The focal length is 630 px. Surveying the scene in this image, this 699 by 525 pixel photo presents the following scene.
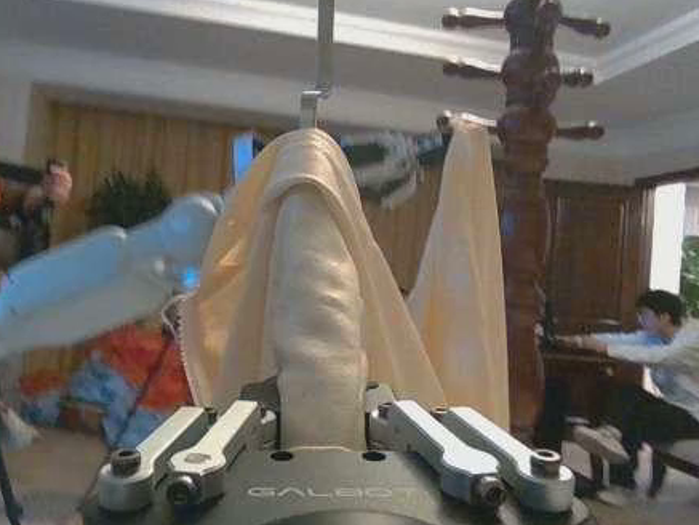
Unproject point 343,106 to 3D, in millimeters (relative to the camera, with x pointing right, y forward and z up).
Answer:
(-54, 4593, 1144)

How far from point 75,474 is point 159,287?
9.061 feet

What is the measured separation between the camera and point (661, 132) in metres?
5.073

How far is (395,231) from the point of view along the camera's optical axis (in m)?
5.505

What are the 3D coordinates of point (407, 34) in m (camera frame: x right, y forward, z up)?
(0.335, 3.742, 1.354)

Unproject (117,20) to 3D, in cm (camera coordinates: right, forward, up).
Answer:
(-133.7, 346.1, 140.1)

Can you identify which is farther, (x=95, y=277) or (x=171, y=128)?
(x=171, y=128)

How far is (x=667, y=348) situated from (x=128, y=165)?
3.776 m

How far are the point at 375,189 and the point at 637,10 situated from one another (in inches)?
136.39

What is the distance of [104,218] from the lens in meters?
4.370

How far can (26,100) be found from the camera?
13.064ft

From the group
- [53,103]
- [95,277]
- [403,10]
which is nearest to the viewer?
[95,277]

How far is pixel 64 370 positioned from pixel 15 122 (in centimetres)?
180.6

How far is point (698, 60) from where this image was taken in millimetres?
3750

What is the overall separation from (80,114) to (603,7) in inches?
139.63

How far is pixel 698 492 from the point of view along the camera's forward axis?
13.124 ft

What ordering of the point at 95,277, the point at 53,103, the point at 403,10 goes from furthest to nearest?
the point at 53,103
the point at 403,10
the point at 95,277

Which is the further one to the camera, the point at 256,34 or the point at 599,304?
the point at 599,304

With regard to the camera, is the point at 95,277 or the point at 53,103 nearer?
the point at 95,277

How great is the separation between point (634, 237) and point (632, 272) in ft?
0.911

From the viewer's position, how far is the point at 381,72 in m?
4.161

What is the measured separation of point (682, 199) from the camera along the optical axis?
4871mm

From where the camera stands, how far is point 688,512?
3.596 m
